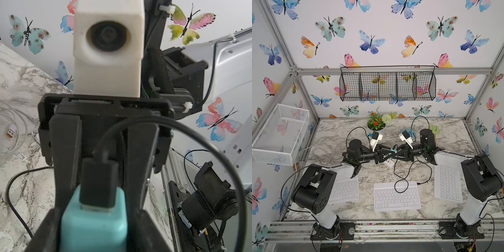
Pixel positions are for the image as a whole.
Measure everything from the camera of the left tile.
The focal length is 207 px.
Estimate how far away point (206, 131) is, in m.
0.742
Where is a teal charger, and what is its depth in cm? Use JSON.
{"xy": [93, 234], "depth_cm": 7.0}
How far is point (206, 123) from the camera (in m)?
0.731
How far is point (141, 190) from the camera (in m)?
0.114
